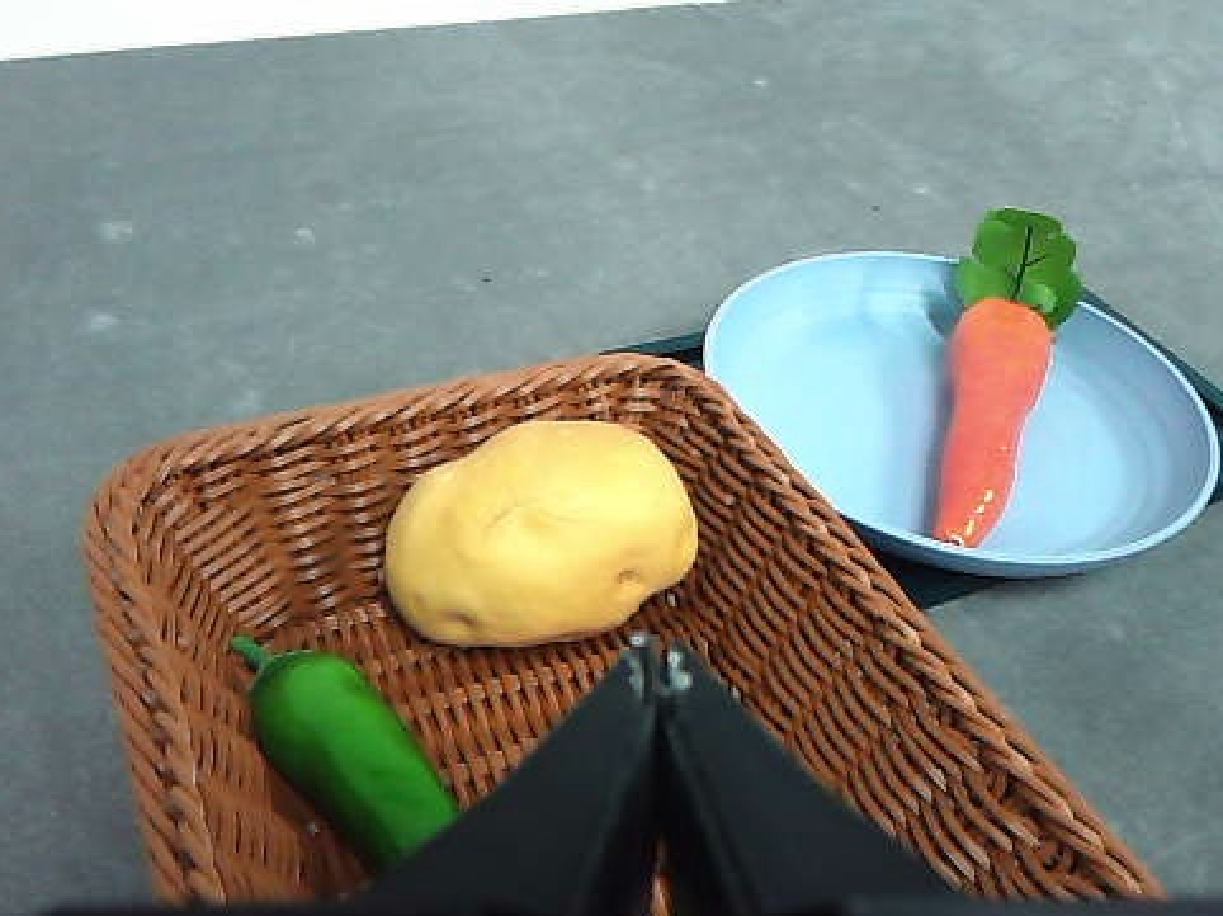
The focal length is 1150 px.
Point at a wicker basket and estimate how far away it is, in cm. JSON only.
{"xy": [242, 529], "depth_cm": 34.0}
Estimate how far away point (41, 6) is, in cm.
63.1
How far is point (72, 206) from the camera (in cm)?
53.7
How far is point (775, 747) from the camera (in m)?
0.10
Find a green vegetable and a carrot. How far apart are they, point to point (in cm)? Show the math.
Green vegetable: pixel (326, 726), depth ≈ 28.7 cm
Carrot: pixel (1021, 287), depth ≈ 49.6 cm
Gap across the image ≈ 27.6 cm
Depth gap = 49.6 − 28.7 = 20.9 cm
Total distance = √(gap across the image² + depth gap²) = √(27.6² + 20.9²) = 34.6 cm
